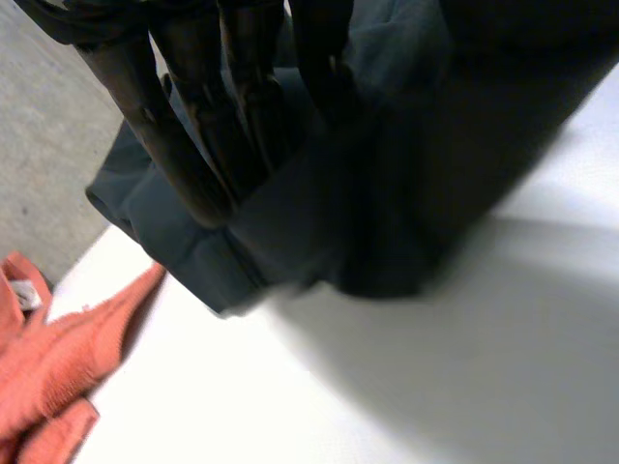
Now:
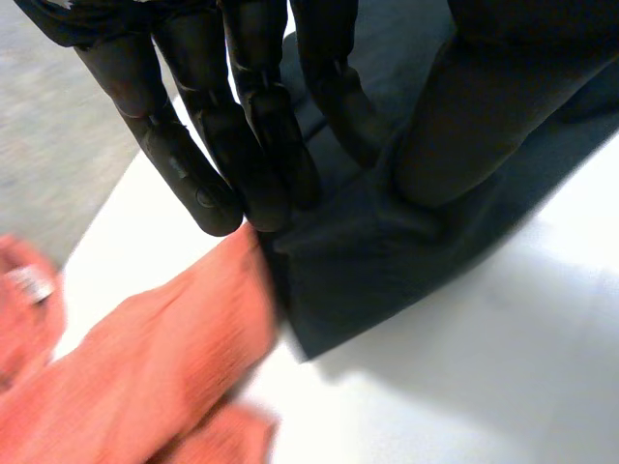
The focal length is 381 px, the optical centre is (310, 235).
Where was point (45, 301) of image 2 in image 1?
[34, 311]
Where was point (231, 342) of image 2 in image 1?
[87, 357]
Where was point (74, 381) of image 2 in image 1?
out of view
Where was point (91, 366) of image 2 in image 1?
[10, 365]
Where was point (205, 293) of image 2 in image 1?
[92, 320]
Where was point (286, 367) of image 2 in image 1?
[119, 381]
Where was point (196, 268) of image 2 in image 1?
[109, 300]
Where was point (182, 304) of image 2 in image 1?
[80, 327]
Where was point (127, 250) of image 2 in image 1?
[95, 278]
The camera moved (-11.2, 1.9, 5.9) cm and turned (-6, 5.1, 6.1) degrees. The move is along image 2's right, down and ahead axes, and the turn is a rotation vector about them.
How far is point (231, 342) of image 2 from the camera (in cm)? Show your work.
Match in image 1: (87, 357)
Lens distortion: small
Corrected for the turn = (87, 357) rotated by (6, -5.1, -6.1) degrees = (60, 345)
Disparity in x = 60 - 231 = -171 px
Pixels from centre = 60 - 310 = -250 px
Depth = (focal length × move right - pixels from centre × move ahead) / disparity = (381 × (-11.2) - (-250) × 5.9) / (-171) = (-4267.2 - (-1475)) / (-171) = -2792.2 / (-171) = 16.3 cm
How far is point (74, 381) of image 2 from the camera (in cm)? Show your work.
Match in image 1: out of view, so can't triangulate
Depth ≈ 20.2 cm
